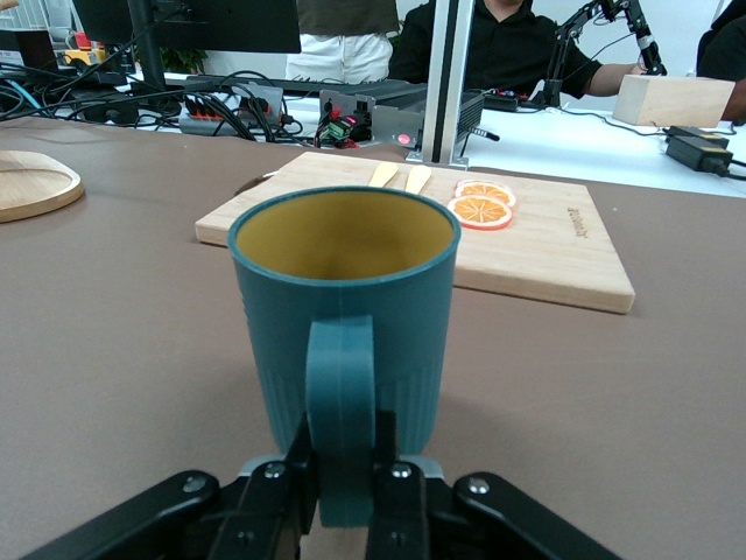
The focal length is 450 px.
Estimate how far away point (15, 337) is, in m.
0.254
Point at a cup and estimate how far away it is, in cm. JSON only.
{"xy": [345, 267], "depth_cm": 20.6}
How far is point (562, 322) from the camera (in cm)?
29.5
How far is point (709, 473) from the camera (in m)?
0.198
